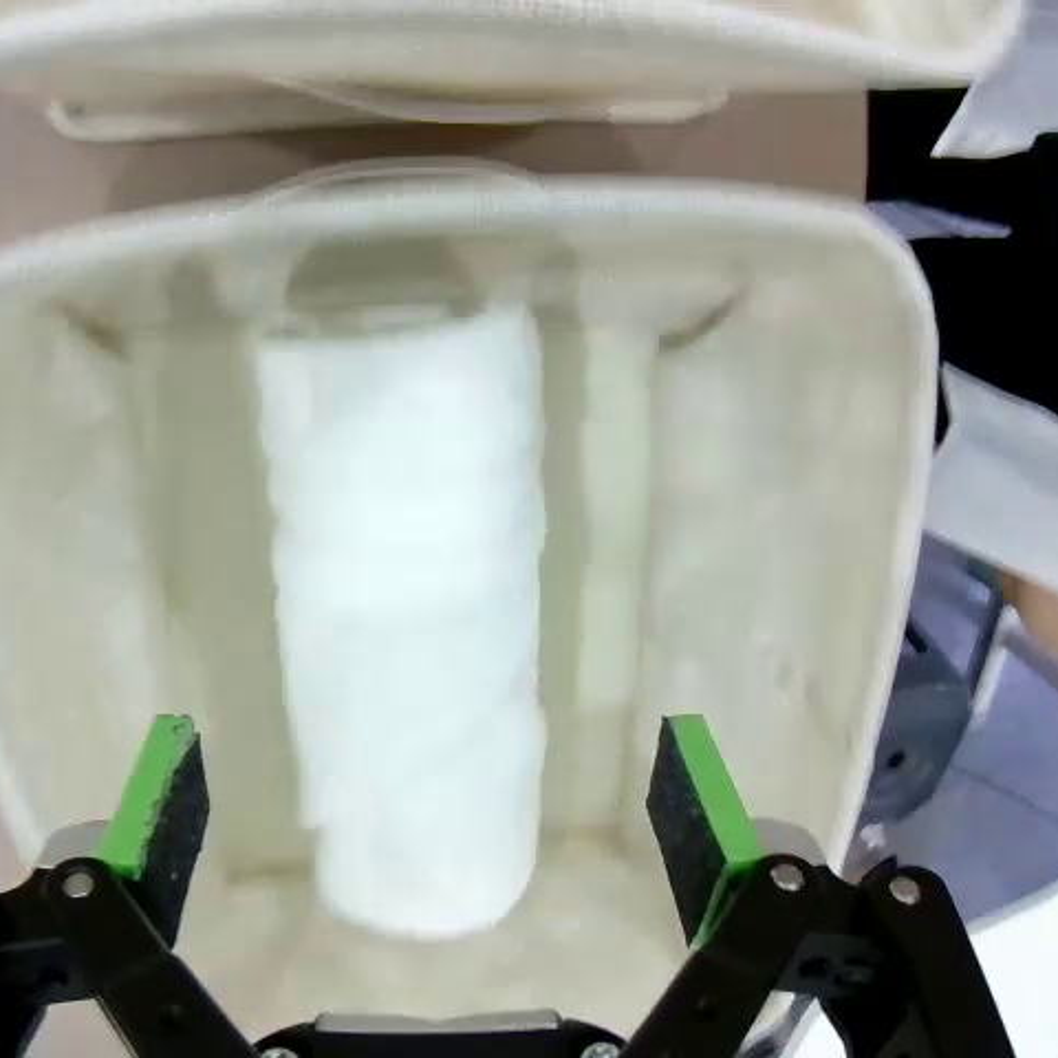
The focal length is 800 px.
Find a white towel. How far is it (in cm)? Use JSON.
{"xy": [402, 435], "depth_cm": 17.5}
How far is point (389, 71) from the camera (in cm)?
13.4
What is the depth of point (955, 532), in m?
0.430
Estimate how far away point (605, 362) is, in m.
0.260
